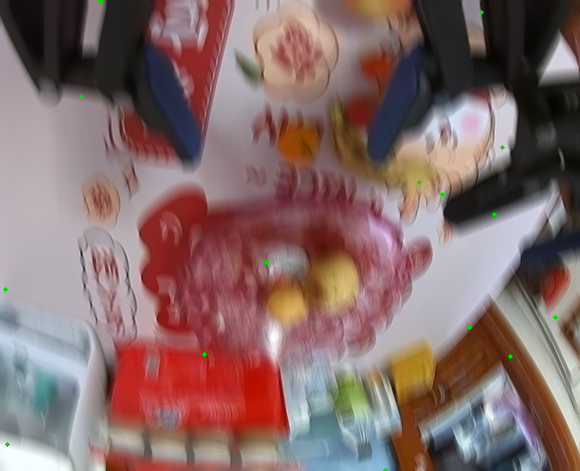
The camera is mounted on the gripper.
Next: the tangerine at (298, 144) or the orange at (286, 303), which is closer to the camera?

The tangerine.

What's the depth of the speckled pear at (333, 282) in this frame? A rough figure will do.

31 cm.

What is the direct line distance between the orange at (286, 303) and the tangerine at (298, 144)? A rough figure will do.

19 cm.

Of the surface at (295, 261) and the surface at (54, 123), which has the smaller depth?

The surface at (54, 123).

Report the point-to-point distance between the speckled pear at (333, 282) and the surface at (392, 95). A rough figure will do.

25 cm.

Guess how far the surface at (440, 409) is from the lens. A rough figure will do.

122 cm.

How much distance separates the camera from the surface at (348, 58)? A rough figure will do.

23 cm.

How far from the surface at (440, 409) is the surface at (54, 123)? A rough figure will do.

185 cm.

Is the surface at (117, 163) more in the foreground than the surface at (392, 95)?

No.

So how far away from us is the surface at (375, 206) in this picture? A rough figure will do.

33 cm.

